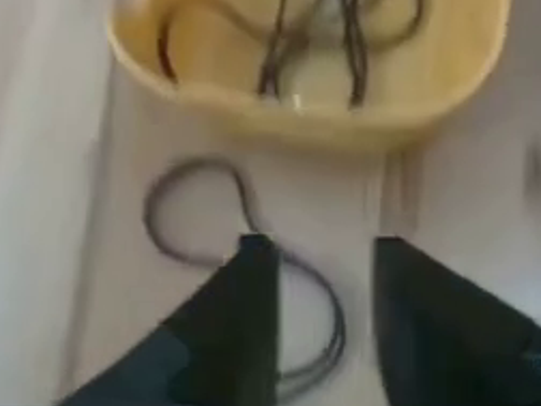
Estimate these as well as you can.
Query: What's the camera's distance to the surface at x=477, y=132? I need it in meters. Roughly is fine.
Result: 0.22 m
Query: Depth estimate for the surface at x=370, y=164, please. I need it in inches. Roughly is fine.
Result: 9 in
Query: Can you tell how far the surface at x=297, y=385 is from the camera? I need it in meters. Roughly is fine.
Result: 0.21 m
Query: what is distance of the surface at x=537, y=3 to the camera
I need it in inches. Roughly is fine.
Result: 9 in
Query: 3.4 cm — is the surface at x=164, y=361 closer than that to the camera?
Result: no
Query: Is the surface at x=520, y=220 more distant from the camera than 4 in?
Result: yes
